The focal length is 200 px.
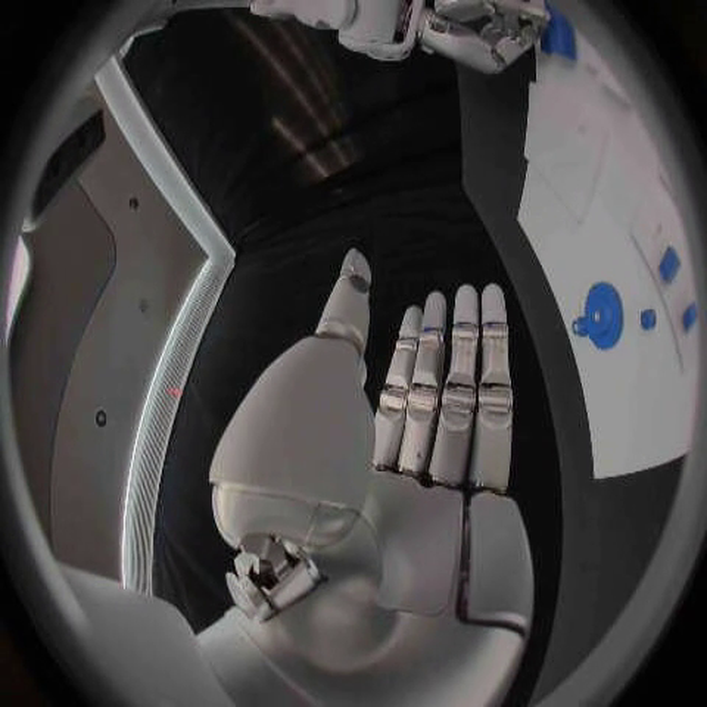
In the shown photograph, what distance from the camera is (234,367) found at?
40.50 inches

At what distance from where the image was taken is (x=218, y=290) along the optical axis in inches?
54.97

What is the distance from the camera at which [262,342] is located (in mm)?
1009

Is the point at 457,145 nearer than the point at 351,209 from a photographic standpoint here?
Yes

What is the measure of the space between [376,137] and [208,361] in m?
1.532

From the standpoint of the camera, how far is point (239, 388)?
959 mm

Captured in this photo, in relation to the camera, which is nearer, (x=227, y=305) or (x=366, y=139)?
(x=366, y=139)

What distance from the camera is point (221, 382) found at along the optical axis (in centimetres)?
103.1

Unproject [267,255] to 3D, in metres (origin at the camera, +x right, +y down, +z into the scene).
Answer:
(-0.655, -0.580, 1.315)

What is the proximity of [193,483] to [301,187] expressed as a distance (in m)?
1.635

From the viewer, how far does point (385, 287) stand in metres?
0.856

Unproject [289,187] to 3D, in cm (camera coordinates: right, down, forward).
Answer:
(-45.0, -89.1, 111.8)

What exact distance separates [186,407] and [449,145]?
2.130m

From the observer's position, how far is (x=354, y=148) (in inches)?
35.78

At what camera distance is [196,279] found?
1.213m

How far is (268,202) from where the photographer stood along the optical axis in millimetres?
1199

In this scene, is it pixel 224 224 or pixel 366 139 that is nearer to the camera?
pixel 366 139

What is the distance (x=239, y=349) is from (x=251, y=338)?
0.101 metres

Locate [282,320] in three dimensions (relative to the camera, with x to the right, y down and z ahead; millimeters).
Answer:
(-395, -144, 1011)

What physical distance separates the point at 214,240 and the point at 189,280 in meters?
0.338

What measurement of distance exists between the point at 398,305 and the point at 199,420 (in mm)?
1273
